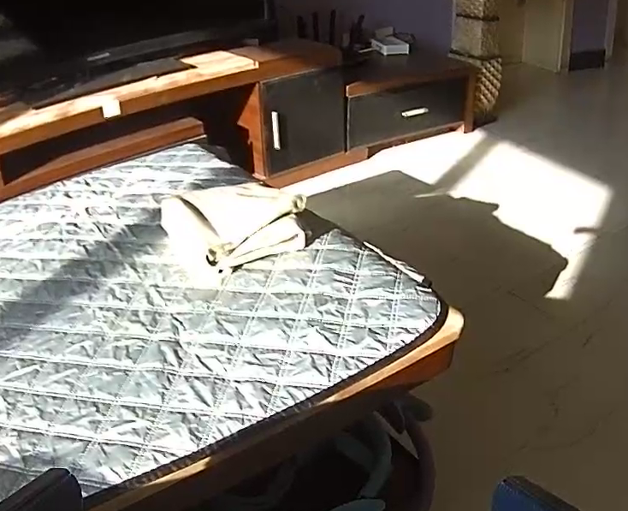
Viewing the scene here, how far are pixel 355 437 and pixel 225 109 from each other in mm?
1164

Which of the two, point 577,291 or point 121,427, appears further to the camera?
point 577,291

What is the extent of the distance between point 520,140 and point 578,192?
43.5cm

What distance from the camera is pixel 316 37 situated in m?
2.177

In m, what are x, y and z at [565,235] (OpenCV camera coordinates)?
(0.701, -0.068, 1.691)

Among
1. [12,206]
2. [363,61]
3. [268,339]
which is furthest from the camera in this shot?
[363,61]

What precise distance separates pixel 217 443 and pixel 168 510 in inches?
3.05

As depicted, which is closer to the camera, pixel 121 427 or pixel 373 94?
pixel 121 427

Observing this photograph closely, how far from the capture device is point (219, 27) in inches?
68.84

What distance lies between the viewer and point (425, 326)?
2.248 ft

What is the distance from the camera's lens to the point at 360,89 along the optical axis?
6.381 ft

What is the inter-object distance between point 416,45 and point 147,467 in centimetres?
212.6

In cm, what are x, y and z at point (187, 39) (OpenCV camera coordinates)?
(-34.6, -61.2, 170.5)

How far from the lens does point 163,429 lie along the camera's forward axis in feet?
1.836

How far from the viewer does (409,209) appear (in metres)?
1.809

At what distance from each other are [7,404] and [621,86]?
327.3cm

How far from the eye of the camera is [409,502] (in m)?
0.794

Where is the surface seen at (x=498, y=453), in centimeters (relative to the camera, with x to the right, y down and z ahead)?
(32.4, 33.7, 104.3)

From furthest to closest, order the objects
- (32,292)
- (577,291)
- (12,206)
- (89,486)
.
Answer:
(577,291) → (12,206) → (32,292) → (89,486)

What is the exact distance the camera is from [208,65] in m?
1.668

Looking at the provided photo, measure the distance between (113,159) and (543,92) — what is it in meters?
2.120

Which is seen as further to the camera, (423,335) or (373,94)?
(373,94)

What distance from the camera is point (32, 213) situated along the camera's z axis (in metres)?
0.951
